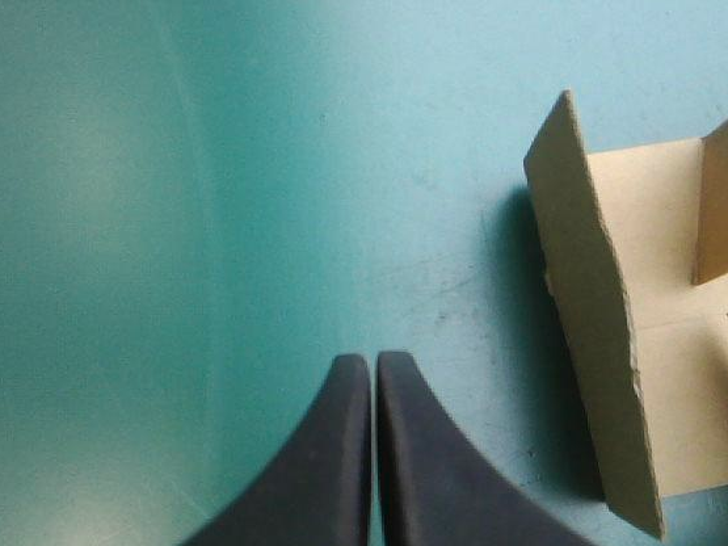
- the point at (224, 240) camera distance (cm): 34.9
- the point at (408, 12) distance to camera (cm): 38.6
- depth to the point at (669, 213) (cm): 33.7
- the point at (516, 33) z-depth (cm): 38.1
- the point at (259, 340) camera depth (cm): 33.7
